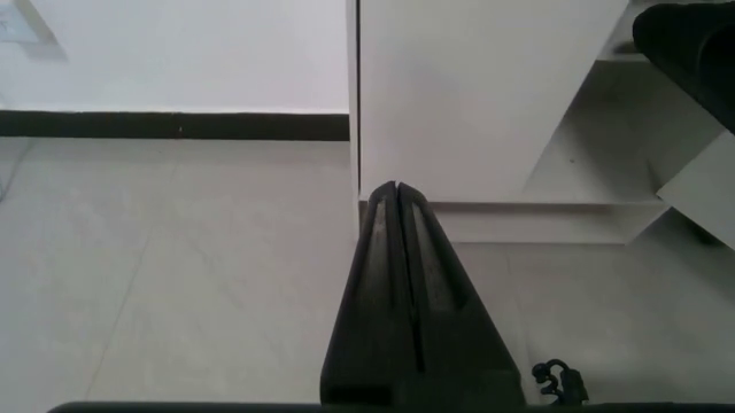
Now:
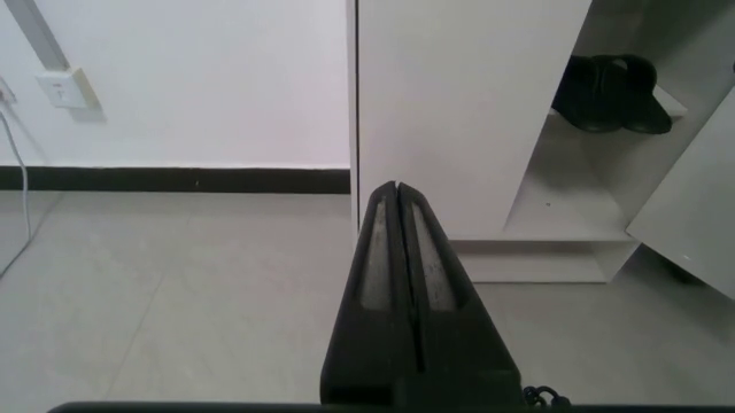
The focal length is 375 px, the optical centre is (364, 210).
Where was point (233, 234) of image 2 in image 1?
[223, 188]
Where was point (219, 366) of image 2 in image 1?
[214, 333]
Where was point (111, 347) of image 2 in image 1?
[101, 312]
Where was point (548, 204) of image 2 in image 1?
[572, 162]
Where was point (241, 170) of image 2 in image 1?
[228, 115]
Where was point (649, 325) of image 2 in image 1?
[665, 290]
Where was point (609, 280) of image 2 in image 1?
[628, 242]
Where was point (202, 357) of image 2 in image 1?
[196, 323]
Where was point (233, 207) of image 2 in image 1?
[222, 156]
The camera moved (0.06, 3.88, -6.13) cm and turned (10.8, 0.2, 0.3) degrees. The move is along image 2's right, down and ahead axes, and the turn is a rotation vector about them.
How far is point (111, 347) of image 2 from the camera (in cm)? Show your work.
In image 1: (101, 312)
Lens distortion: small
Corrected for the turn = (101, 312) rotated by (-10.8, -0.2, -0.3) degrees = (80, 395)
Shift in y = 395 - 347 = 48 px
Pixels from centre = 395 - 210 = 185 px
Depth = (focal length × move down - pixels from centre × move ahead) / shift = (375 × 3.88 - 185 × (-6.13)) / 48 = (1455 - (-1134.05)) / 48 = 2589.05 / 48 = 53.9 cm
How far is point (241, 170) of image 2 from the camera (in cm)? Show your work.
In image 1: (228, 115)
Lens distortion: small
Corrected for the turn = (228, 115) rotated by (-10.8, -0.2, -0.3) degrees = (230, 188)
Shift in y = 188 - 170 = 18 px
Pixels from centre = 188 - 210 = -22 px
Depth = (focal length × move down - pixels from centre × move ahead) / shift = (375 × 3.88 - (-22) × (-6.13)) / 18 = (1455 - 134.86) / 18 = 1320.14 / 18 = 73.3 cm
